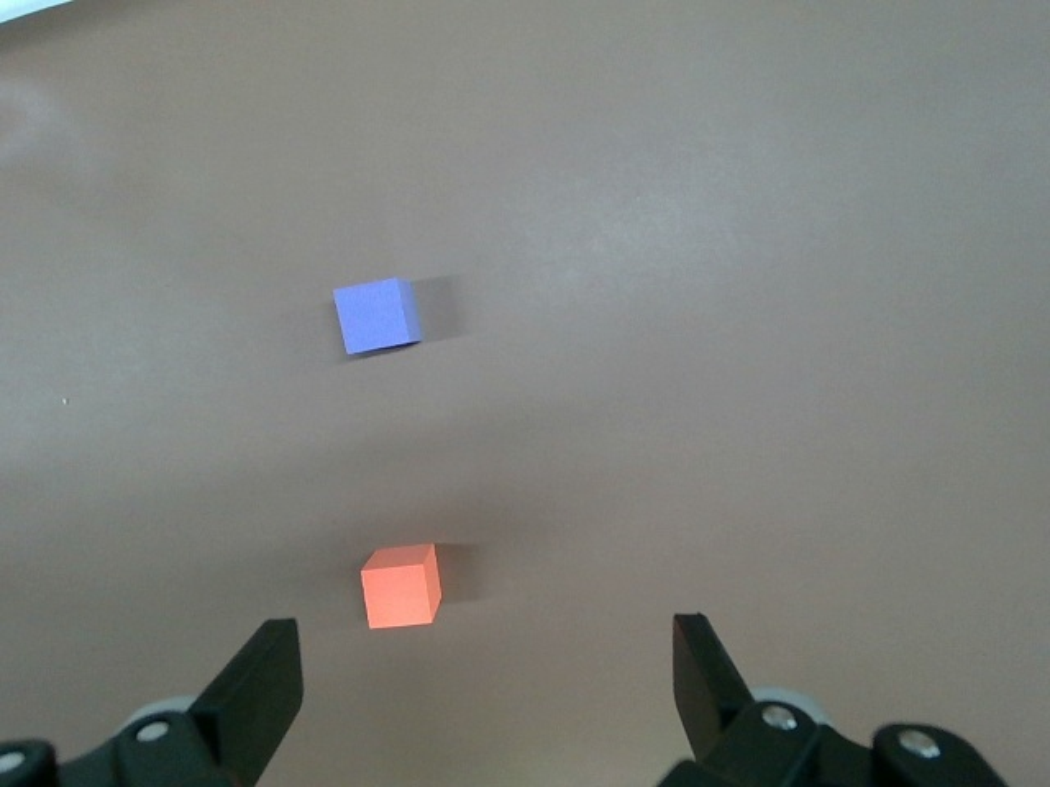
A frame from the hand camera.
### How about the blue block at (x=378, y=310), does it exceed 4 cm across? Format: JSON
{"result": true}

### Judging from the image, how far is the blue block at (x=378, y=310) from the plain orange block at (x=399, y=574)? Use cm. Format: JSON
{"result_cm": 25.2}

